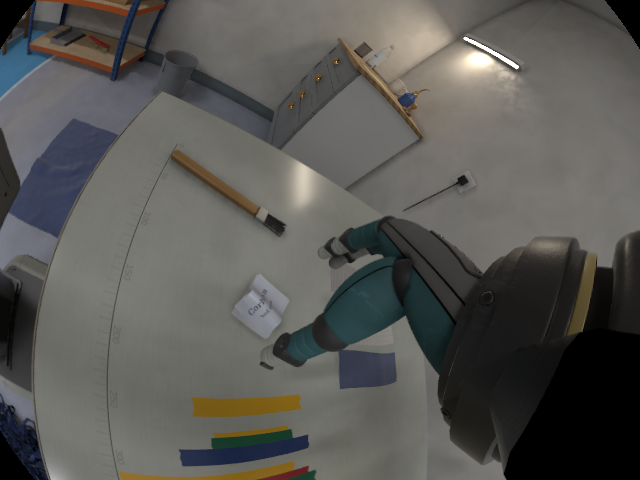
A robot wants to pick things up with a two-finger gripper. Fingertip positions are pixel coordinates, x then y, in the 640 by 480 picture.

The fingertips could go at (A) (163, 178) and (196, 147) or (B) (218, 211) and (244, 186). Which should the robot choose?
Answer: B

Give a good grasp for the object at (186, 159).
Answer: [[221, 205], [233, 185]]

